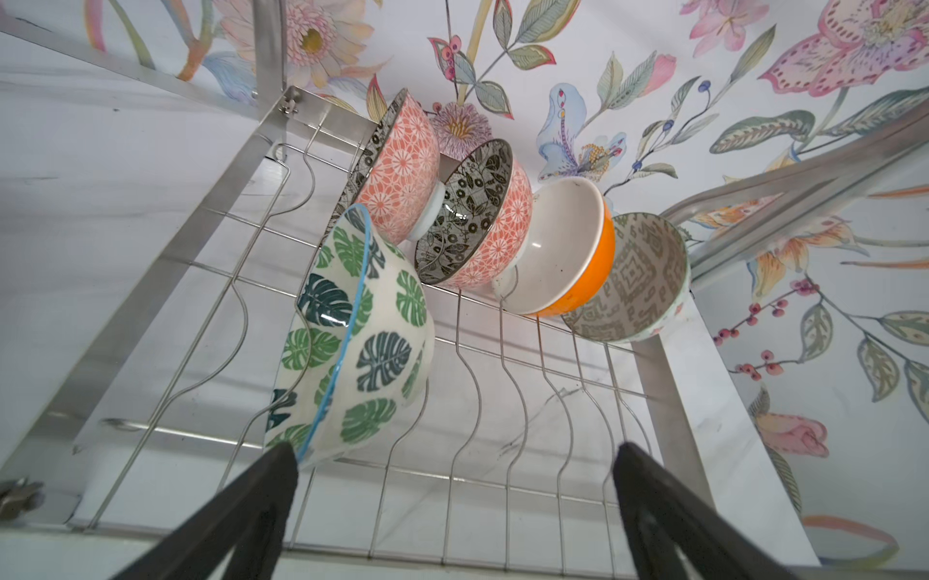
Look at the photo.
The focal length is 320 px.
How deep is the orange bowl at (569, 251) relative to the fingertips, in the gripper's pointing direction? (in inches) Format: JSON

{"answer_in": 6.4}

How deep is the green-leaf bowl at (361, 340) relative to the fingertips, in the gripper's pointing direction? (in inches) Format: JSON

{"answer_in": 1.1}

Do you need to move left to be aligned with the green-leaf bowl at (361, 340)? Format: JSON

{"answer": true}

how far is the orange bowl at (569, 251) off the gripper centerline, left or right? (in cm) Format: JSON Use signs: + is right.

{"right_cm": 8.4}

